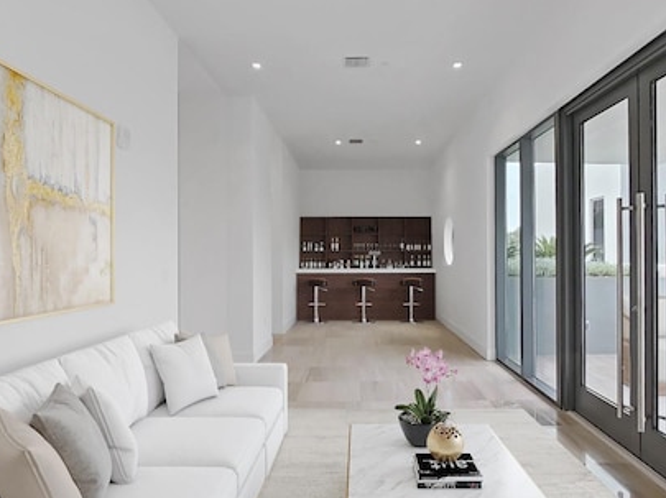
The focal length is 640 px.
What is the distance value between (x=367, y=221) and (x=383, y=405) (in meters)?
8.25

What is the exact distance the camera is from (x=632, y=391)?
3.83 metres

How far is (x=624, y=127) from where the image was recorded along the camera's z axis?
4.06 m

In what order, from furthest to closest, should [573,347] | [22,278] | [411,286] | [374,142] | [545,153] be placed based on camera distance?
1. [411,286]
2. [374,142]
3. [545,153]
4. [573,347]
5. [22,278]

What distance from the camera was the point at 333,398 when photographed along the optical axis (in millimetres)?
5560

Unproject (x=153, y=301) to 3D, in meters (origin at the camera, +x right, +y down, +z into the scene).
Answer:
(-1.33, 0.39, 4.75)

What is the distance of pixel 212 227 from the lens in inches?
290

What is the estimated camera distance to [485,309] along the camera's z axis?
7.55m

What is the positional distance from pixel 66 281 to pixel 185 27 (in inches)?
106

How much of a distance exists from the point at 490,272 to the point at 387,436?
4.59 metres

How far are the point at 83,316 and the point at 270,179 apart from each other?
5373 millimetres

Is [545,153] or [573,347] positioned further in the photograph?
[545,153]

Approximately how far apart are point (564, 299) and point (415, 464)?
2808 millimetres

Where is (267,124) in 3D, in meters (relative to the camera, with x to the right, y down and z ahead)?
(-0.88, -1.68, 8.60)

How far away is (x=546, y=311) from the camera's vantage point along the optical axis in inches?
229

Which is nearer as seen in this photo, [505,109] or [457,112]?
[505,109]

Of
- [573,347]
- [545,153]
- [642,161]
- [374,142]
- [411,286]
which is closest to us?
[642,161]

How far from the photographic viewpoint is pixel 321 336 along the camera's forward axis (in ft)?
32.6

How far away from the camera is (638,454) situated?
12.4 feet

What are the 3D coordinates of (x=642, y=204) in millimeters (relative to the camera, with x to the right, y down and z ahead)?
(1811, -260, 3666)

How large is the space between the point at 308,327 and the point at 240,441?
822cm

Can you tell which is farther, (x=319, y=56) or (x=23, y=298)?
(x=319, y=56)

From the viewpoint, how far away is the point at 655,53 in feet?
11.5
